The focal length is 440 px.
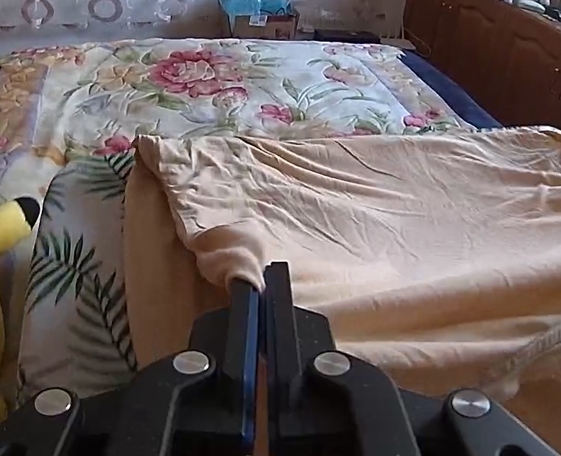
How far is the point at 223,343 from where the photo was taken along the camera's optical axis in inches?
3.60

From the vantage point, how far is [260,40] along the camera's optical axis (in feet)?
4.405

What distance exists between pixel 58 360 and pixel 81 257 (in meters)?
0.085

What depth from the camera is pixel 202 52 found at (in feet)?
4.036

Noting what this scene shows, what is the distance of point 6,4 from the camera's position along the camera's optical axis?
1.491m

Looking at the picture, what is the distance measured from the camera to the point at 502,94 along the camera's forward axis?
1603mm

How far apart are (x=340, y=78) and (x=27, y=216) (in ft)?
3.092

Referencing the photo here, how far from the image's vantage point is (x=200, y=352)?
0.085 m

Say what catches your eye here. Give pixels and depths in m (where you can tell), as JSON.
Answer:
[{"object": "beige garment", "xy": [418, 231]}, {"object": "floral bedspread", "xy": [216, 86], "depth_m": 1.089}]

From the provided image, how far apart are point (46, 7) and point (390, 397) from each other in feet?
6.757

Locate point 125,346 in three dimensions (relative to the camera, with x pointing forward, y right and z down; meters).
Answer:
(0.249, -0.091, 0.073)

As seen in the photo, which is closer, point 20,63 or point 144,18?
point 20,63

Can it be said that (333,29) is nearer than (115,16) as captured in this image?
No

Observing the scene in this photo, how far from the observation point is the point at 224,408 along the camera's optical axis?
76mm

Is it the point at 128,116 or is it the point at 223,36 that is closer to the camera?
the point at 128,116

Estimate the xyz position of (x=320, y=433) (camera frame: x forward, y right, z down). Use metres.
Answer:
(0.071, 0.007, 0.035)

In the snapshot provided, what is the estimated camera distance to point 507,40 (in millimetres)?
1502

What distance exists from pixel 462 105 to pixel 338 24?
1.038 metres
